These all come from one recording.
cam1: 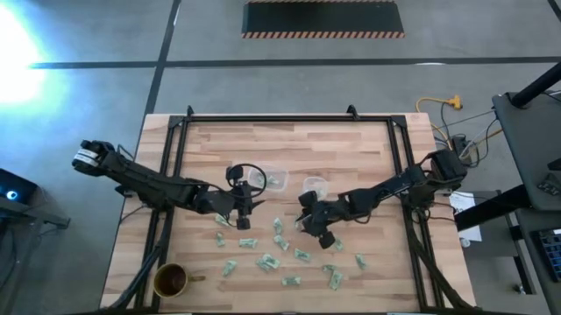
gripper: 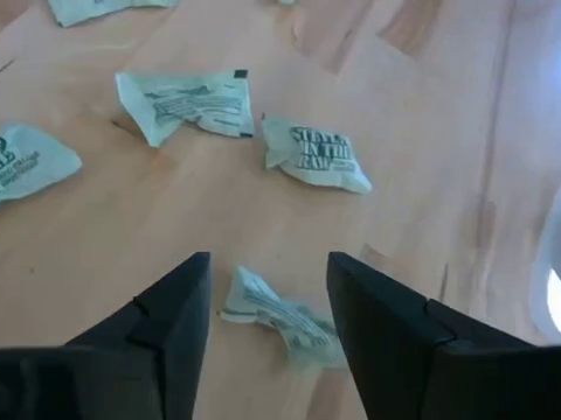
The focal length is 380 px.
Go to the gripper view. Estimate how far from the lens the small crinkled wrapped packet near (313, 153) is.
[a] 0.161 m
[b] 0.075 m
a
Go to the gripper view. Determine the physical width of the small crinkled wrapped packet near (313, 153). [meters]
0.024 m.
